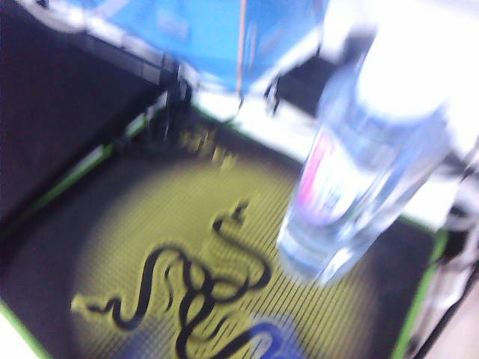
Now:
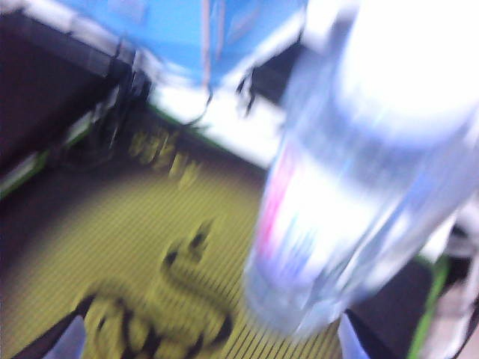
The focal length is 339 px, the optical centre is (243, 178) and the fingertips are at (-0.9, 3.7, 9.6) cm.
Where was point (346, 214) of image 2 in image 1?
[362, 174]
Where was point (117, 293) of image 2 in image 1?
[177, 249]
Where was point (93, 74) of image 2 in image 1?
[147, 82]
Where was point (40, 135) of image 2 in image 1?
[108, 130]
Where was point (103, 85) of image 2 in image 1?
[155, 91]
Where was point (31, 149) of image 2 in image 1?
[99, 142]
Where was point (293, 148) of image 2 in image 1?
[327, 134]
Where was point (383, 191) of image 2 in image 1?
[383, 159]
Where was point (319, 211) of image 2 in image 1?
[344, 173]
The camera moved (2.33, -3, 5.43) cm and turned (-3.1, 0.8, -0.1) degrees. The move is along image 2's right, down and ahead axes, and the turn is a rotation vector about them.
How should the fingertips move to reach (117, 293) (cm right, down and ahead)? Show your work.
Same point in image 1: (177, 249)
Lens distortion: small
Without the rotation = (177, 249) rotated by (3.1, -0.8, 0.1) degrees = (173, 230)
Shift in y = 230 − 293 = -63 px
Pixels from centre = 230 − 178 = 52 px
Depth = (focal length × move down − pixels from centre × move ahead) ÷ shift = (339 × (-3) − 52 × 5.43) ÷ (-63) = (-1017 − 282.36) ÷ (-63) = -1299.36 ÷ (-63) = 20.6 cm
Right of the camera = (x − centre x) × depth ÷ focal length = (117 − 243) × 20.6 ÷ 339 = -7.7 cm
Down from the camera = (y − centre y) × depth ÷ focal length = (293 − 178) × 20.6 ÷ 339 = 7.0 cm
From the fingertips = (right, down, depth) − fingertips = (-7.7, 7.0, 20.6) − (-0.9, 3.7, 9.6) = (-6.8, 3.3, 11.0) cm
Between the fingers? no
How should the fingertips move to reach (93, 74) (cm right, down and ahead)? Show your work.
Same point in image 1: (147, 82)
Lens distortion: small
Without the rotation = (147, 82) rotated by (3.1, -0.8, 0.1) degrees = (140, 61)
Shift in x = 140 − 93 = 47 px
Pixels from centre = 140 − 243 = -103 px
Depth = (focal length × move right − pixels from centre × move ahead) ÷ shift = (339 × 2.33 − (-103) × 5.43) ÷ 47 = (789.87 − (-559.29)) ÷ 47 = 1349.16 ÷ 47 = 28.7 cm
Right of the camera = (x − centre x) × depth ÷ focal length = (93 − 243) × 28.7 ÷ 339 = -12.7 cm
Down from the camera = (y − centre y) × depth ÷ focal length = (74 − 178) × 28.7 ÷ 339 = -8.8 cm
From the fingertips = (right, down, depth) − fingertips = (-12.7, -8.8, 28.7) − (-0.9, 3.7, 9.6) = (-11.8, -12.5, 19.1) cm
Between the fingers? no
